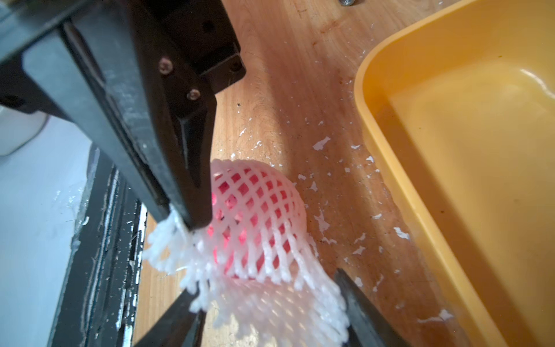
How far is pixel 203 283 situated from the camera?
0.080 metres

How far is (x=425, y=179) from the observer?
6.41 inches

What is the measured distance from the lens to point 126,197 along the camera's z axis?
27.5 centimetres

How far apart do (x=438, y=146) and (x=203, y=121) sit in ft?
0.627

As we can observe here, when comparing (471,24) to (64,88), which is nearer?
(64,88)

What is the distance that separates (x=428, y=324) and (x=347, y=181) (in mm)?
108

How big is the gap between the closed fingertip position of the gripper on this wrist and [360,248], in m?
0.100

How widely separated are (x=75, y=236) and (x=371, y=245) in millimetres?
383

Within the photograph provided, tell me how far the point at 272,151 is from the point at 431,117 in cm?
15.4

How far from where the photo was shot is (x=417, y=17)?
0.225m

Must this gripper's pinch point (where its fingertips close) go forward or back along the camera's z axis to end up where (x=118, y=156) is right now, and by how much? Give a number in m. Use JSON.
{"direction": "back", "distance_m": 0.024}

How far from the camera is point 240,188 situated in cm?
11.4

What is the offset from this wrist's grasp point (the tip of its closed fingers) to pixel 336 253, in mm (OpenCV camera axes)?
(55, 16, 71)

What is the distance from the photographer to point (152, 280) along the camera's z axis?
0.701ft

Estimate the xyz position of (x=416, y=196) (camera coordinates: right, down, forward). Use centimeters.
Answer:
(7.8, 1.4, 10.4)

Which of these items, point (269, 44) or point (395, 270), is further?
point (269, 44)

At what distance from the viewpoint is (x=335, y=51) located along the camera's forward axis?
0.246 metres

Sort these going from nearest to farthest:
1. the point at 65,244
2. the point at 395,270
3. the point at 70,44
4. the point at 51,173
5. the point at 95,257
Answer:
the point at 70,44 < the point at 395,270 < the point at 95,257 < the point at 65,244 < the point at 51,173

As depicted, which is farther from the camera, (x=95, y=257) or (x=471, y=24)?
(x=95, y=257)

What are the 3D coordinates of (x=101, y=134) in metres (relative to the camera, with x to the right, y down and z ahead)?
(-0.060, -0.011, 0.068)

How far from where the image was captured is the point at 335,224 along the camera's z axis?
0.174 metres

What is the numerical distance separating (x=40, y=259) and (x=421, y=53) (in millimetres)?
531

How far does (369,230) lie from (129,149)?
0.567 feet

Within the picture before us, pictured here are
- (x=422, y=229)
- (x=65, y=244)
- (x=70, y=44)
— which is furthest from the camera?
(x=65, y=244)

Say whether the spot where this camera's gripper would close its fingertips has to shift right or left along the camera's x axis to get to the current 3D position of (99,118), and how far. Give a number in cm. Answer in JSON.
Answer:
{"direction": "left", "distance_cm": 5.9}

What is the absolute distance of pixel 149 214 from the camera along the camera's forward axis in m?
0.248

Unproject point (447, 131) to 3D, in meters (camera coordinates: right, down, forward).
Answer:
(0.153, -0.030, 0.169)
